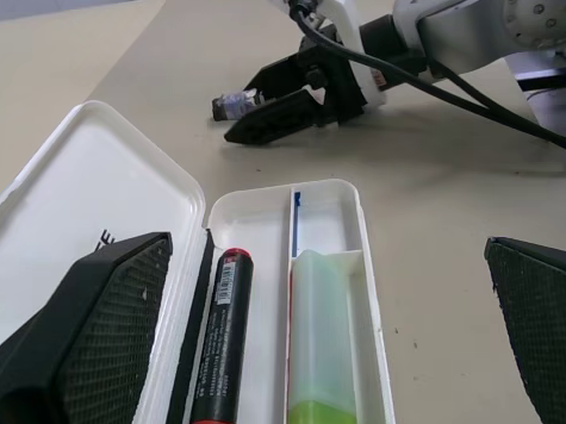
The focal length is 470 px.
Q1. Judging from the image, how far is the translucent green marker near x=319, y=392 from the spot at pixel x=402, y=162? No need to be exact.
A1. 172 mm

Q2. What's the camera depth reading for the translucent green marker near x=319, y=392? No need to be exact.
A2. 178 mm

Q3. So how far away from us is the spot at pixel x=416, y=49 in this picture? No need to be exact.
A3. 301 mm

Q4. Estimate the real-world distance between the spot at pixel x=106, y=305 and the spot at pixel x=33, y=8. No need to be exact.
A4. 1060 mm

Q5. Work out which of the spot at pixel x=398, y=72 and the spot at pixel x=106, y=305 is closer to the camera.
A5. The spot at pixel x=106, y=305

